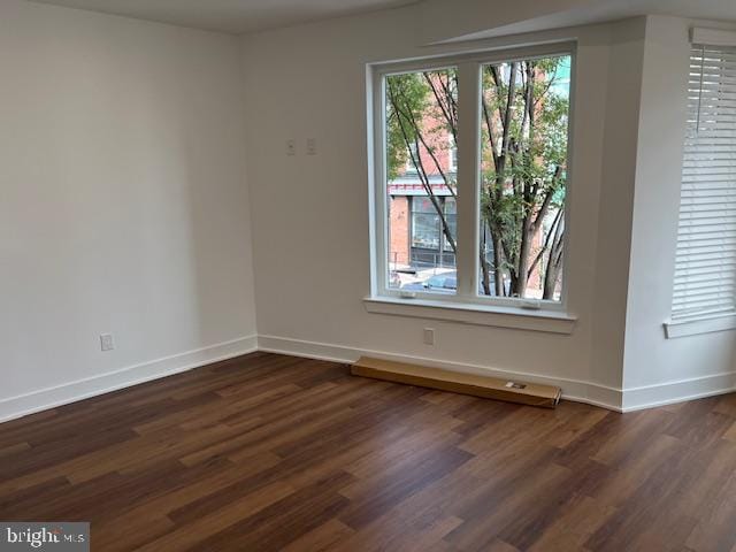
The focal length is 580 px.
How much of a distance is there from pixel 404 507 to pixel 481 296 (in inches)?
68.0

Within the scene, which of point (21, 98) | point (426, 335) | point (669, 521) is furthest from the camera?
point (426, 335)

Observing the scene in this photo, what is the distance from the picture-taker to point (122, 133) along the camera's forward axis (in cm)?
371

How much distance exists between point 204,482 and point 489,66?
2860 mm

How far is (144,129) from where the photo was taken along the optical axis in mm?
3820

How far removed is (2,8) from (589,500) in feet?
12.6

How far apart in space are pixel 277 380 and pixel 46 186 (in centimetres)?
186

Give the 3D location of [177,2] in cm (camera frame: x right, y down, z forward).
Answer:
(-110, -158, 334)

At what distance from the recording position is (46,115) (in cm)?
337

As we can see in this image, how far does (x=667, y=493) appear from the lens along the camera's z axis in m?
2.50

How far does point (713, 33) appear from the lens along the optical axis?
10.0ft

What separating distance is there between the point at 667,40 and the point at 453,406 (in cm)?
230

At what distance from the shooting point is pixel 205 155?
13.6ft

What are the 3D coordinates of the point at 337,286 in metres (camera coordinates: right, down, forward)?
(-0.22, 0.08, 4.20)

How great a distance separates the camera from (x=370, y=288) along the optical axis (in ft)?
13.4

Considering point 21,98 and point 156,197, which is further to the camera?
point 156,197

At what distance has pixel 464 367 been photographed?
3.80m

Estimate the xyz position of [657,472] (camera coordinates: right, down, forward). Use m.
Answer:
(1.34, 0.91, 2.67)

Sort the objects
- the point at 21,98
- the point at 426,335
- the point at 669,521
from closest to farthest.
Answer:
the point at 669,521 → the point at 21,98 → the point at 426,335

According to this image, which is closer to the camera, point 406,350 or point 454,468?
point 454,468

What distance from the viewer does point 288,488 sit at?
2.61 m

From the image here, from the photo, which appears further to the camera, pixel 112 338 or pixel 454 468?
pixel 112 338

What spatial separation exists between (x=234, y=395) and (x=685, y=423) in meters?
2.66
